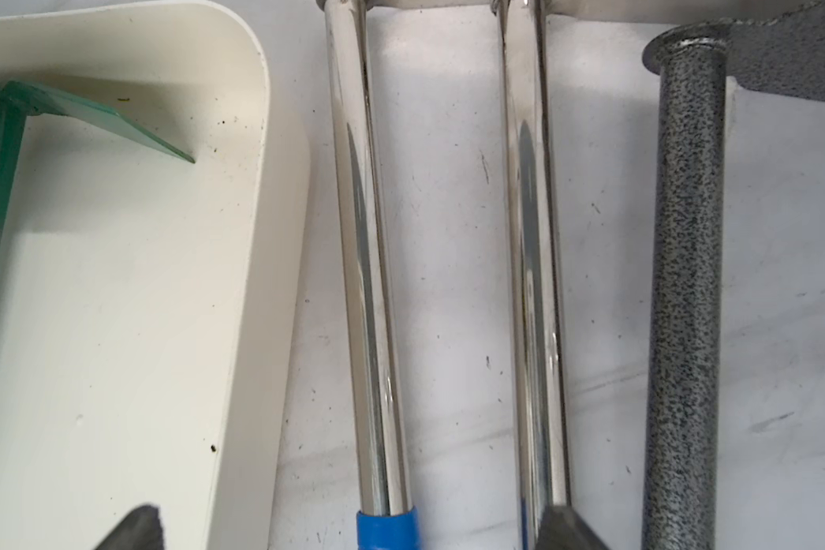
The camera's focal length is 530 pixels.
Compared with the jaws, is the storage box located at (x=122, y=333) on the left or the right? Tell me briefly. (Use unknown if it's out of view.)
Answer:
Pretty sure it's left.
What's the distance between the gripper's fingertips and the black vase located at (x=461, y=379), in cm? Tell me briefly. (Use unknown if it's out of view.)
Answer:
unknown
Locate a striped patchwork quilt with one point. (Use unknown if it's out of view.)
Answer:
unknown
